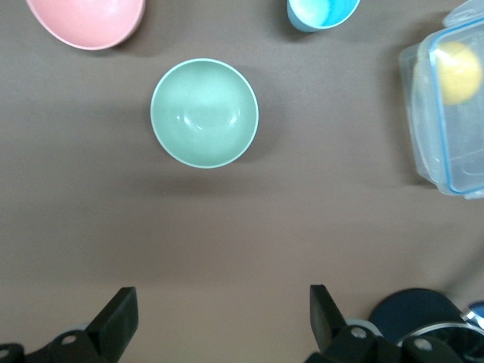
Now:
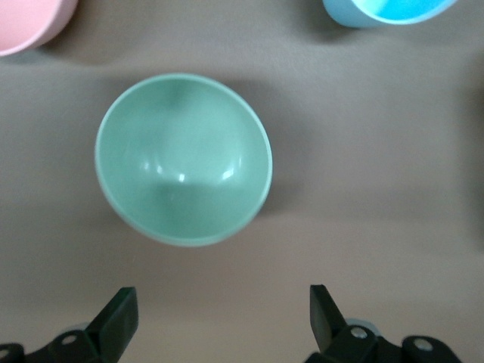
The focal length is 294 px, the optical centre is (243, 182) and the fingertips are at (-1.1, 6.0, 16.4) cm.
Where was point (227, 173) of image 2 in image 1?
[230, 124]
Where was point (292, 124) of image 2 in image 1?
[272, 94]
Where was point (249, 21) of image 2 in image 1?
[243, 28]
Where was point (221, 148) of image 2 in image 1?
[226, 108]
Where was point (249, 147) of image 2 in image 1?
[244, 106]
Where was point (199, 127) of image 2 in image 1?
[213, 95]
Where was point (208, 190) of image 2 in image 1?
[217, 136]
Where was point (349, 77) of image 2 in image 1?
[307, 63]
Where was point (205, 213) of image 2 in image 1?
[215, 151]
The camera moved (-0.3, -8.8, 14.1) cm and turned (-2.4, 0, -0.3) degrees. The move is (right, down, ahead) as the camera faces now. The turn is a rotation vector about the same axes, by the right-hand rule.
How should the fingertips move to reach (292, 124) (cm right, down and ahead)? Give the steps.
In image 1: (272, 94)
Lens distortion: small
With the camera's turn undone = (272, 94) rotated by (2.4, 0, 0.3) degrees = (273, 81)
Shift in y = 81 - 124 = -43 px
Pixels from centre = 81 - 182 = -101 px
Depth = (focal length * move down - pixels from centre * move ahead) / shift = (294 * (-8.8) - (-101) * 14.1) / (-43) = (-2587.2 - (-1424.1)) / (-43) = -1163.1 / (-43) = 27.0 cm
Right of the camera = (x - centre x) * depth / focal length = (292 - 243) * 27.0 / 294 = 4.5 cm
Down from the camera = (y - centre y) * depth / focal length = (124 - 182) * 27.0 / 294 = -5.3 cm
From the fingertips = (right, down, depth) - fingertips = (4.5, -5.3, 27.0) - (-1.1, 6.0, 16.4) = (5.6, -11.3, 10.6) cm
Between the fingers? no
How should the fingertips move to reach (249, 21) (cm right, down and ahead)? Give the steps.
In image 1: (243, 28)
Lens distortion: small
With the camera's turn undone = (243, 28) rotated by (2.4, 0, 0.3) degrees = (244, 12)
Shift in y = 12 - 21 = -9 px, too small to triangulate
Depth ≈ 23.8 cm
Right of the camera ≈ 0.4 cm
Down from the camera ≈ -13.2 cm
From the fingertips = (right, down, depth) - fingertips = (0.4, -13.2, 23.8) - (-1.1, 6.0, 16.4) = (1.5, -19.2, 7.4) cm
Between the fingers? no
